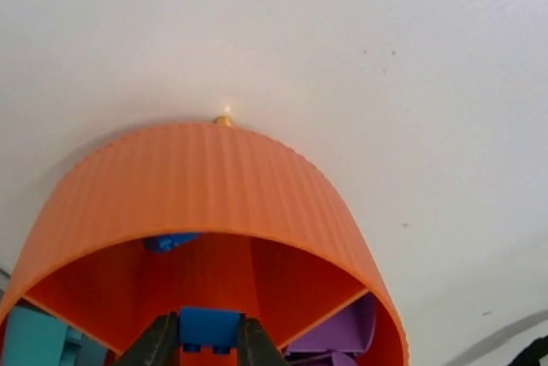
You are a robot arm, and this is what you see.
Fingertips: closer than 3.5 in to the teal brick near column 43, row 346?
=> Yep.
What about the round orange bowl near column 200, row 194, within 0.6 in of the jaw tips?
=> Nope.
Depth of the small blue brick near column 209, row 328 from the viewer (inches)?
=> 5.7
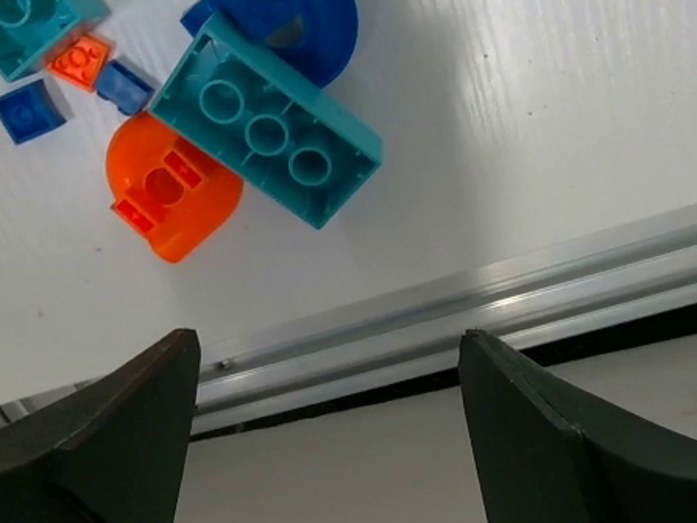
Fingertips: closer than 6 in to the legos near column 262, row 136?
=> Yep.
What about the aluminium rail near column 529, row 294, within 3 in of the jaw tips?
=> Nope.
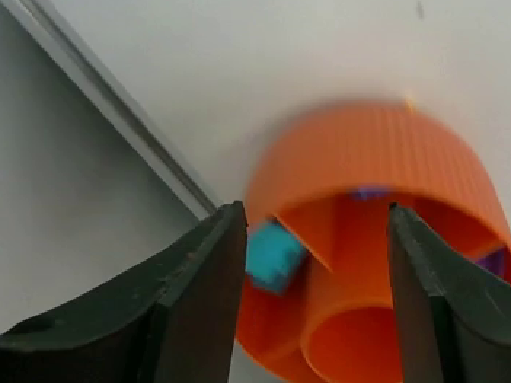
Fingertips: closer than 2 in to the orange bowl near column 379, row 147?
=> Nope.
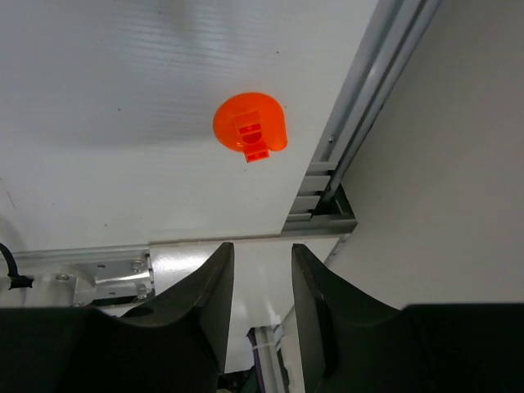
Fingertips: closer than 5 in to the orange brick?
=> Yep.
